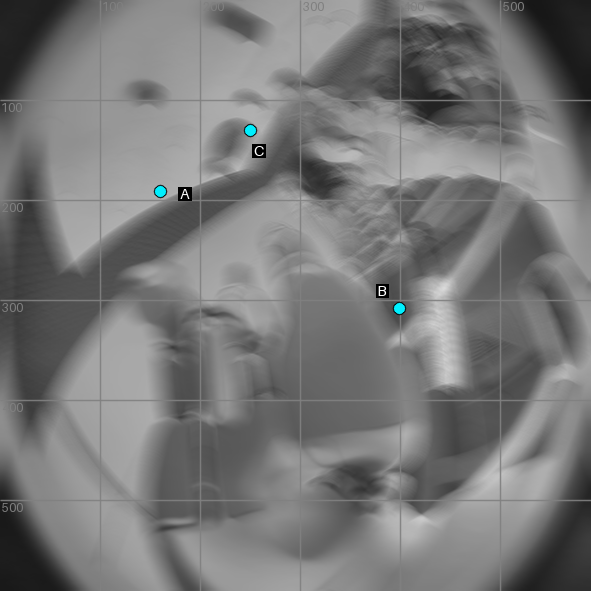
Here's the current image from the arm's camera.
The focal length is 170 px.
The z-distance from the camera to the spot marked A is 16 centimetres.
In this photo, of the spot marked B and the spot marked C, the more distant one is the spot marked B.
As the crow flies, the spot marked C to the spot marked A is 18 centimetres.
